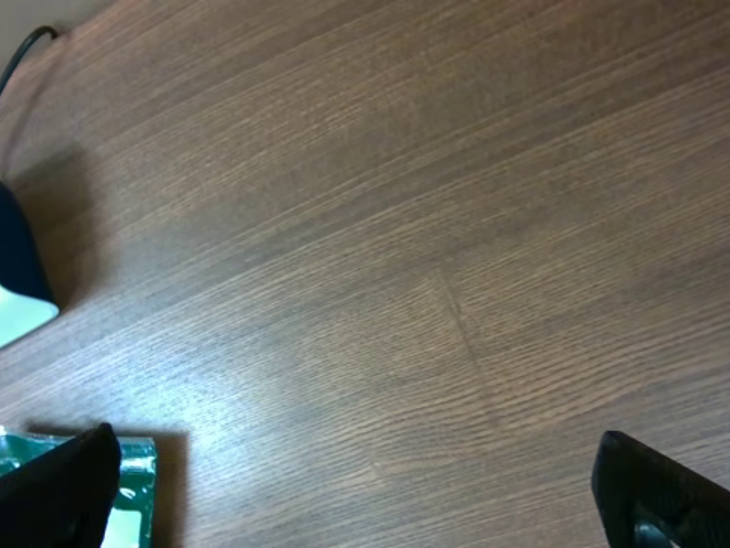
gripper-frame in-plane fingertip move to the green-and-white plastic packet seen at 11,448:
9.1 inches left, then 6.7 inches down
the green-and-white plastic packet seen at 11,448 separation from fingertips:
13.2 inches
